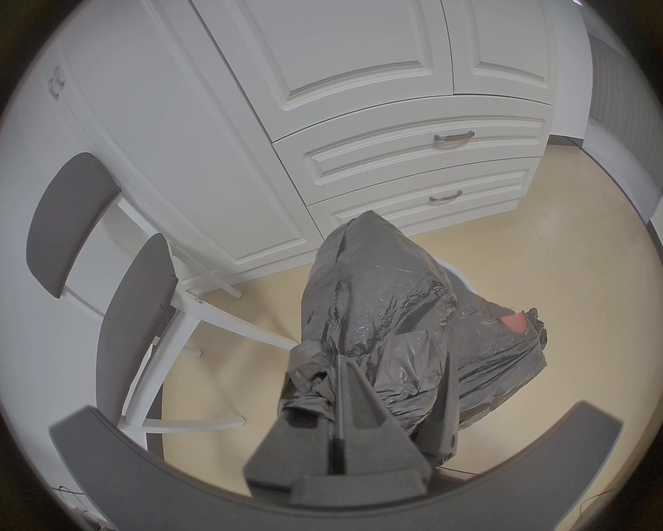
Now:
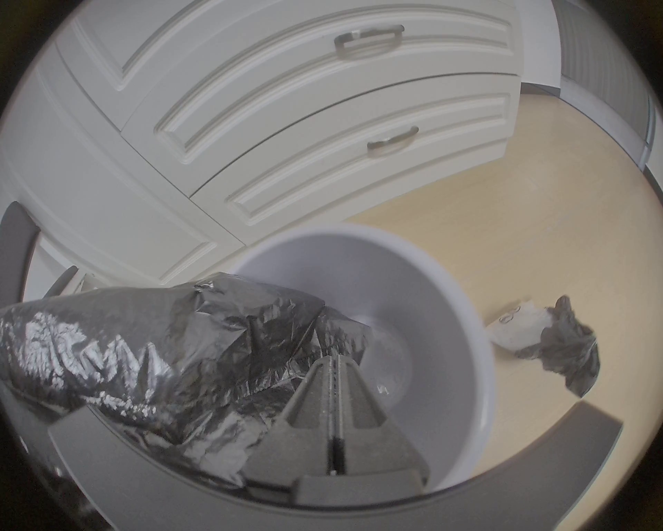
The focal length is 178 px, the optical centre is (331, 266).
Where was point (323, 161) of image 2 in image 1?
[401, 203]
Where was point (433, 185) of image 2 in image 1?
[462, 225]
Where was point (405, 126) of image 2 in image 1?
[455, 189]
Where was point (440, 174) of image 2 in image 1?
[468, 218]
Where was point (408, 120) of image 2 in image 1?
[458, 186]
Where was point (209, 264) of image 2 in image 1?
[290, 254]
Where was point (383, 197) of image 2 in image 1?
[427, 229]
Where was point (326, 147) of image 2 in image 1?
[406, 195]
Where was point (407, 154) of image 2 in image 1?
[451, 205]
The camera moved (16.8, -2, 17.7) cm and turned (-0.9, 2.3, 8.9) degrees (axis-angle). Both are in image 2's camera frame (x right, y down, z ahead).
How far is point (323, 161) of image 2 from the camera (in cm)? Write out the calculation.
Match in image 1: (401, 203)
Lens distortion: too large to triangulate
Estimated depth: about 30.4 cm
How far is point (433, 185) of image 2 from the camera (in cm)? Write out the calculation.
Match in image 1: (462, 225)
Lens distortion: too large to triangulate
Estimated depth: about 40.5 cm
